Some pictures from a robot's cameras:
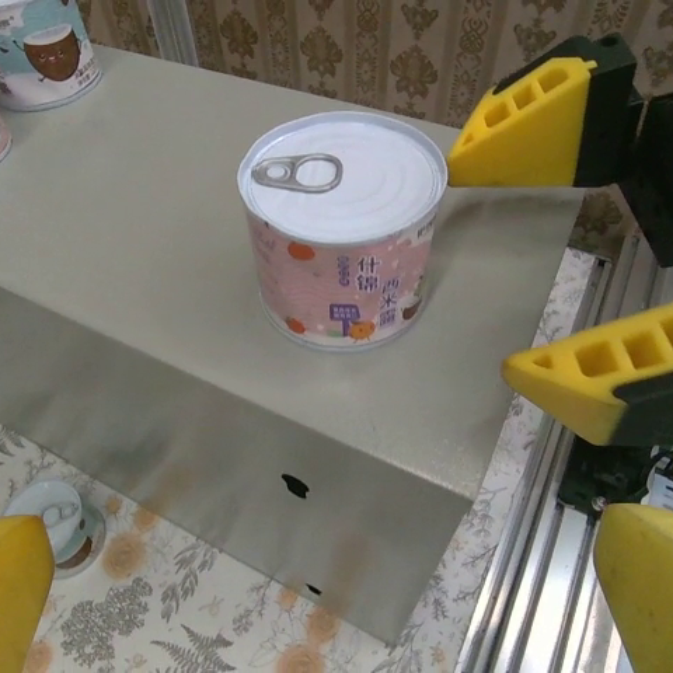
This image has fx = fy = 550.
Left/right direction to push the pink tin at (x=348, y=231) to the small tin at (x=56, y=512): left.
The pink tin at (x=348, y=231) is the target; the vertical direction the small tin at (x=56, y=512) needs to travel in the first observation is up.
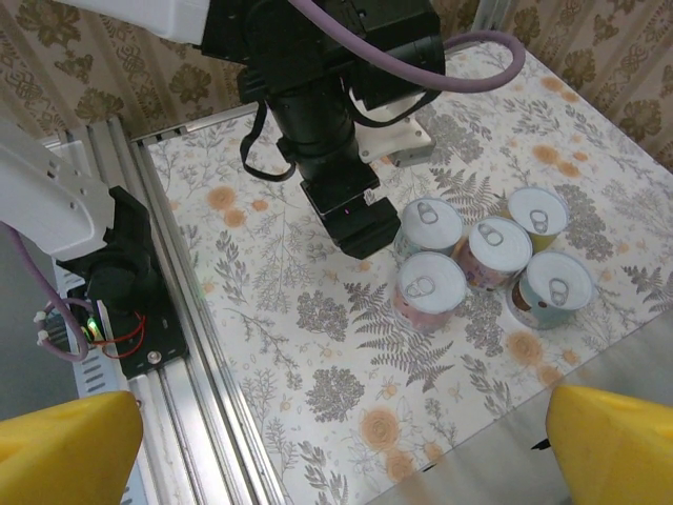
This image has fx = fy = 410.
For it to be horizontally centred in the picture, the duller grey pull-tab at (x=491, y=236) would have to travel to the left.
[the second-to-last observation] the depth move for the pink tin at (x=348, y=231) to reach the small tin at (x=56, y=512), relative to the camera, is farther
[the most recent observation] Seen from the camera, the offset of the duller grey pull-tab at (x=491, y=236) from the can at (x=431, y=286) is 8 cm to the right, 6 cm up and 4 cm forward.
